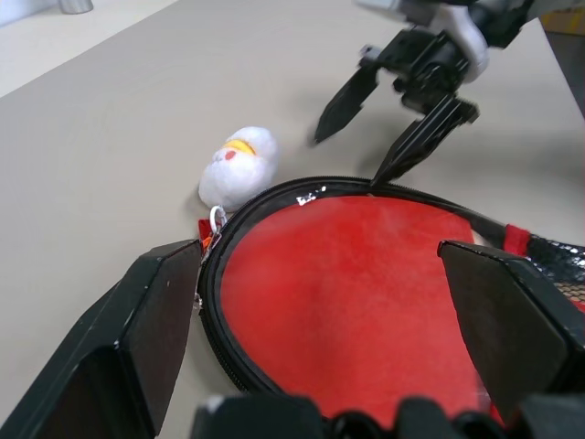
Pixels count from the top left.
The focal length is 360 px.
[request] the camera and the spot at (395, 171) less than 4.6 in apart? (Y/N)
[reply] N
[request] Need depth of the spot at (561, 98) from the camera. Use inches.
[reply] 14.9 in
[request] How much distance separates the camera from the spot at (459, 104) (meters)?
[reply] 0.240 m
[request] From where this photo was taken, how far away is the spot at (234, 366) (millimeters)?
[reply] 170 mm
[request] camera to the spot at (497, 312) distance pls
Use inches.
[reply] 3.0 in
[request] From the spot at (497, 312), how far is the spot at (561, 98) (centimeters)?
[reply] 41.4 cm
